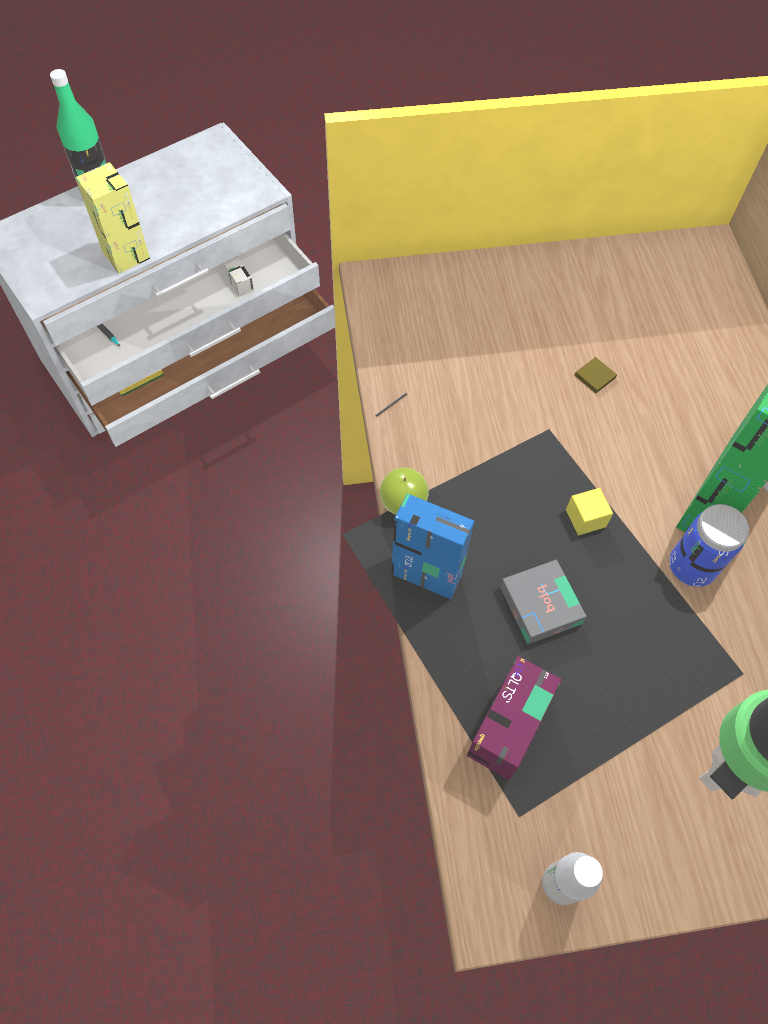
- Taking the bottle near (572, 878) as the reference, how far behind it is the spot at pixel (733, 465) in depth in cm?
- about 16 cm
- Taking the block near (589, 511) as the reference, how far behind it is the spot at pixel (743, 361) in depth in cm?
- about 18 cm
- I'd like the distance from the camera to the jar near (709, 545). (Unit: cm)
- about 111 cm
